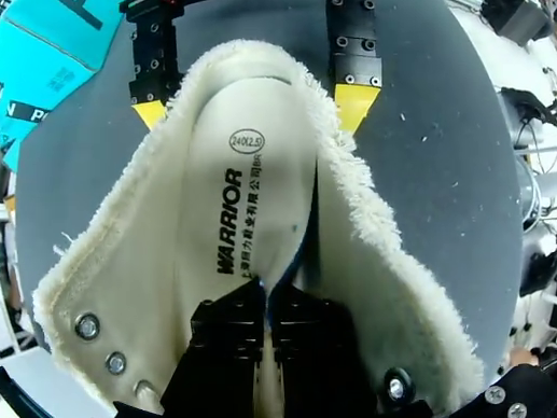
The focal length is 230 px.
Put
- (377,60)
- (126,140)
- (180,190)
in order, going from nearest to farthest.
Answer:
(377,60) < (180,190) < (126,140)

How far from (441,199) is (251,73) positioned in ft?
0.406

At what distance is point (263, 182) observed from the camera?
101 mm

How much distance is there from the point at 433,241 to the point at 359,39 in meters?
0.110

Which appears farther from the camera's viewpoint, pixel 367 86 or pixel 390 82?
pixel 390 82

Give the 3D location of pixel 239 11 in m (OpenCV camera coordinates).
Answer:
(-0.029, -0.159, 0.129)

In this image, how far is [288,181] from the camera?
0.099 meters

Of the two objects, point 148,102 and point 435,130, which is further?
point 435,130

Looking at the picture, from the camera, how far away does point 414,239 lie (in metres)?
0.109

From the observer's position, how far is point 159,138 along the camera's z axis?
75mm

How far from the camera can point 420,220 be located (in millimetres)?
108

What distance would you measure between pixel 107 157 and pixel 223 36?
133 mm

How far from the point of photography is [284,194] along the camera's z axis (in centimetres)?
10.0

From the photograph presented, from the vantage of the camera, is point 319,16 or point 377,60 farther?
point 319,16

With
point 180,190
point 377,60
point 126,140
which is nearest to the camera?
point 377,60

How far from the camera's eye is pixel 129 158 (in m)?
0.139

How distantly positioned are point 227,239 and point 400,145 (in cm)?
10.5

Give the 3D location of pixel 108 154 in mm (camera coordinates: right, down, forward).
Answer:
(-138, -43, 143)

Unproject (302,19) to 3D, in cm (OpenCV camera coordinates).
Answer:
(1.9, -13.5, 12.1)

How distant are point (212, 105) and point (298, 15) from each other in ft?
0.342

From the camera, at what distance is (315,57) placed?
119 mm

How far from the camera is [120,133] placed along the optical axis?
142 millimetres
